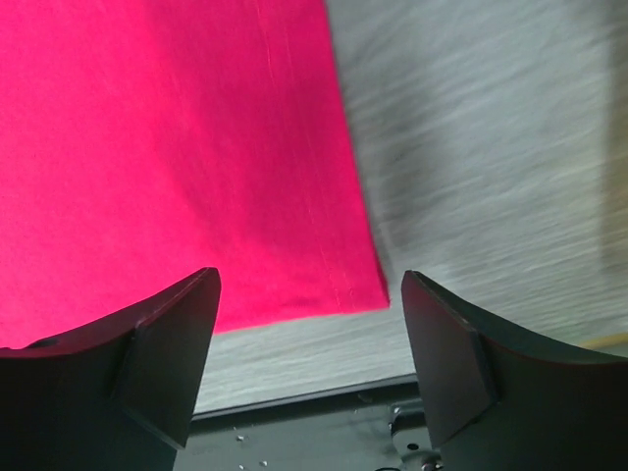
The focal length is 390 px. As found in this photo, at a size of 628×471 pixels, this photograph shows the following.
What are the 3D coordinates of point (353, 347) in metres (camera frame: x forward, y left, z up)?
(0.190, -0.019, -0.056)

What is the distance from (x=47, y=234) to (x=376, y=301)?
15.8 cm

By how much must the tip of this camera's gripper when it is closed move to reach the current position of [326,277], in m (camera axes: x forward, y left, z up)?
(0.022, -0.008, -0.001)

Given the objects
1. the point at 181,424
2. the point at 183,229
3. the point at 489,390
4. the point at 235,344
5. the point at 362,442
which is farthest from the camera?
the point at 362,442

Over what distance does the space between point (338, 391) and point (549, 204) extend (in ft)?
0.450

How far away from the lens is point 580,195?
0.139 meters

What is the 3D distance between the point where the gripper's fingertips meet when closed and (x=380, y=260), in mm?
34

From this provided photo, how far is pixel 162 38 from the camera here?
0.132 m

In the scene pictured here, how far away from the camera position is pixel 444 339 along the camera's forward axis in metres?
0.104

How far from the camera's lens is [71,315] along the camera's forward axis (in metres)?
0.205

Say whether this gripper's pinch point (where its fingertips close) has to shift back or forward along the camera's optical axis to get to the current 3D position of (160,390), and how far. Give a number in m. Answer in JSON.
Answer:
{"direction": "back", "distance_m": 0.053}

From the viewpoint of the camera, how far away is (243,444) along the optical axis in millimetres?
241

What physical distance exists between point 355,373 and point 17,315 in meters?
0.189

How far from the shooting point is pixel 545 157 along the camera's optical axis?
0.440 feet

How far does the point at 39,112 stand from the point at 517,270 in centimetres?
20.3

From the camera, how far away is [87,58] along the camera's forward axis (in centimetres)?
13.9

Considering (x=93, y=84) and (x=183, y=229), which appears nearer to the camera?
(x=93, y=84)

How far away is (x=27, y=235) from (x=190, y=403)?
12.8 cm

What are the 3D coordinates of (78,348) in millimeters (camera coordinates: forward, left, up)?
(70, 44, -21)

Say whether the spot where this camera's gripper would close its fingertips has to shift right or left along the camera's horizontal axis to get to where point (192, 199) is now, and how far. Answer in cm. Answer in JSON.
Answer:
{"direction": "left", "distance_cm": 4.9}

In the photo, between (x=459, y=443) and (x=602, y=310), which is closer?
(x=459, y=443)

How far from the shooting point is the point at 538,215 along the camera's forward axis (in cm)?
14.5

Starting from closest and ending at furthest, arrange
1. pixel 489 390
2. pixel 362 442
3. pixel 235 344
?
pixel 489 390
pixel 235 344
pixel 362 442

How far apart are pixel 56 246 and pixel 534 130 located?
0.692ft

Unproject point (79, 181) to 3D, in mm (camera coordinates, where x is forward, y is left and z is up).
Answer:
(164, 102, 23)

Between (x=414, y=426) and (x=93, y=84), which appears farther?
(x=414, y=426)

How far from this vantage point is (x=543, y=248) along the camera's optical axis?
0.496ft
